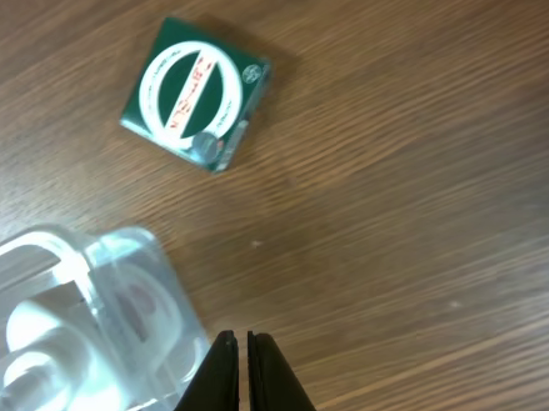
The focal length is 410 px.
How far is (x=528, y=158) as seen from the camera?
226 millimetres

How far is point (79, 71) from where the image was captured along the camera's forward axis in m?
0.24

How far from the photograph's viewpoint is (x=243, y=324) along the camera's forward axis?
9.87 inches

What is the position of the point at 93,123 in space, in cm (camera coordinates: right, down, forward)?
(-11.4, -5.2, 24.7)

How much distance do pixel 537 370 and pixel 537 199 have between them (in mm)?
98

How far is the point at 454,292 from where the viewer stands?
0.24 metres

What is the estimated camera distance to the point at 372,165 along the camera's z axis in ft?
0.77

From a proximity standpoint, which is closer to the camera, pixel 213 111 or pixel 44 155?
pixel 213 111

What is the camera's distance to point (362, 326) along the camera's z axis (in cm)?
24.4

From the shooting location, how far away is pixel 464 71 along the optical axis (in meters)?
0.23

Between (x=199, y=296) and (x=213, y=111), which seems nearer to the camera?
(x=213, y=111)

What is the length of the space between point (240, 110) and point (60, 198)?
0.14m

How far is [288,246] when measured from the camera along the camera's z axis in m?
0.24

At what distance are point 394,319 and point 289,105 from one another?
0.456 feet

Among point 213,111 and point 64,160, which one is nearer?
point 213,111

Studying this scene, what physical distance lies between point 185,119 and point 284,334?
140mm

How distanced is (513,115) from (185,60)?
17.9cm

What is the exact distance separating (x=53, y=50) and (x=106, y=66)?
0.125ft

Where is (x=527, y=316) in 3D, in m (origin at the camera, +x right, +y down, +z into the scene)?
(0.142, 0.063, 0.235)

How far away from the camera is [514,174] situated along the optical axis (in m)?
0.23

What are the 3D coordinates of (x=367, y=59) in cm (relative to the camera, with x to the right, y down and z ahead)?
(5.1, -8.2, 22.9)
